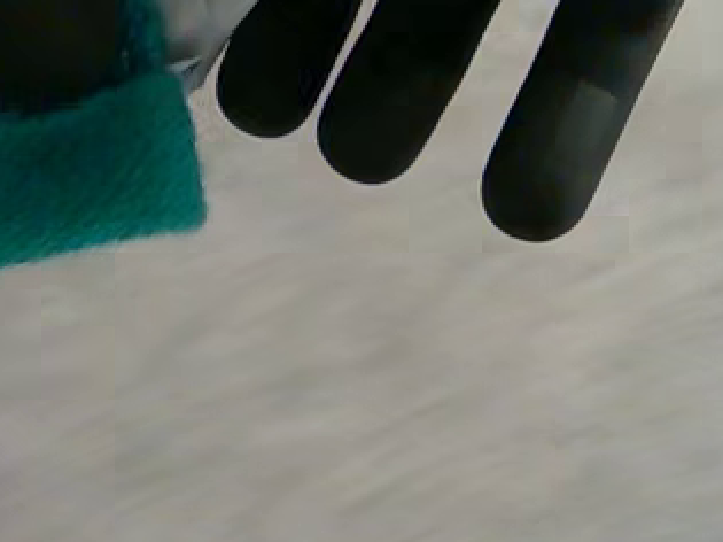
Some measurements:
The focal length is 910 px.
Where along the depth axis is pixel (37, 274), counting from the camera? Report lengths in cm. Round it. 48 centimeters
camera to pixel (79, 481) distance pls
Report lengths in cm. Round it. 49 centimeters
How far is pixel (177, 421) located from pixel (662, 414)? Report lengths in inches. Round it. 11 inches
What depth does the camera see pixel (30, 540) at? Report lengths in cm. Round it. 49 centimeters
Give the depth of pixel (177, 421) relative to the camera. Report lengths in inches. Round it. 20 inches
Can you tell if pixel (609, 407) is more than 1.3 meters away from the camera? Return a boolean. False
